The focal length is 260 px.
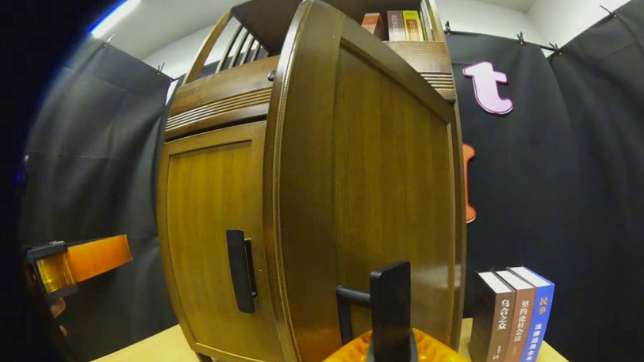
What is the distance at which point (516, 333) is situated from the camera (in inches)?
10.70

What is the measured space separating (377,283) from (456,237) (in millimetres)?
272

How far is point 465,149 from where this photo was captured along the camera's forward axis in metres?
0.759

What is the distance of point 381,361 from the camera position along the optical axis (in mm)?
90

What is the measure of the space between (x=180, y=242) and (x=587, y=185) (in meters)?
1.254

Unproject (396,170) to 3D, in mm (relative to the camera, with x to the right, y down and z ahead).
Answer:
(67, -11, 224)

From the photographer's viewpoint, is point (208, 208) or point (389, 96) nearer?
point (389, 96)

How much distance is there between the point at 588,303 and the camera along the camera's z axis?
1.353 feet

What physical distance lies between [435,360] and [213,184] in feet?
1.456

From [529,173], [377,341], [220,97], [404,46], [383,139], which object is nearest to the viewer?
[377,341]

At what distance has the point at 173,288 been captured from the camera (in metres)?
0.440

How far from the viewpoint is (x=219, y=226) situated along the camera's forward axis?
16.62 inches

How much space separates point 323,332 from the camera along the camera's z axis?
0.450 ft

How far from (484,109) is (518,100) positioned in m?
0.169

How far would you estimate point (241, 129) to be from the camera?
1.423 feet

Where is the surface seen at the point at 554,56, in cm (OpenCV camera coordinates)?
(100.8, -76.3, 67.6)

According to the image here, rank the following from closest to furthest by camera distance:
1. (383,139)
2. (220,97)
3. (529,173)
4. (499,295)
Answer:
(383,139)
(499,295)
(220,97)
(529,173)

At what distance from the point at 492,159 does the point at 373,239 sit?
77.5 centimetres

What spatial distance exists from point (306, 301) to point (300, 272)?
0.022 m

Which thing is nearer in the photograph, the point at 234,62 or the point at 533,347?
the point at 533,347

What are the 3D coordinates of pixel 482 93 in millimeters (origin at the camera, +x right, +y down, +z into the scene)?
(570, -407, 767)

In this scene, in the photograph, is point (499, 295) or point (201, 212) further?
point (201, 212)

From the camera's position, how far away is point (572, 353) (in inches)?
14.60
